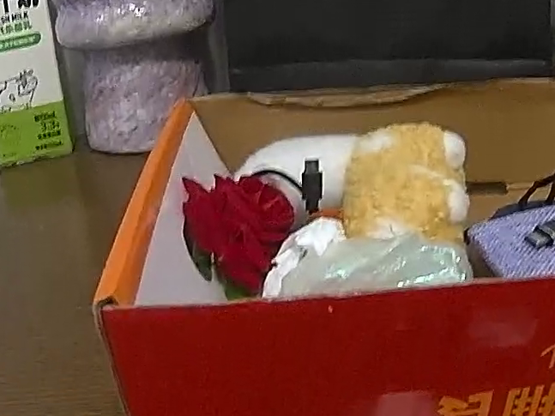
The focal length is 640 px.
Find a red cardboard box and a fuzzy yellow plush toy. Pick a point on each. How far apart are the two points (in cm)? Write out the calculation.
Red cardboard box: at (252, 394), depth ≈ 17.1 cm
Fuzzy yellow plush toy: at (405, 172), depth ≈ 27.6 cm
Gap across the image ≈ 9.9 cm
Depth gap = 27.6 − 17.1 = 10.5 cm
Straight-line distance = √(gap across the image² + depth gap²) = √(9.9² + 10.5²) = 14.4 cm
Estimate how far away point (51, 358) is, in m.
0.270
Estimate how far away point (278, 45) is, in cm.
46.9
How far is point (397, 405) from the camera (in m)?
0.175
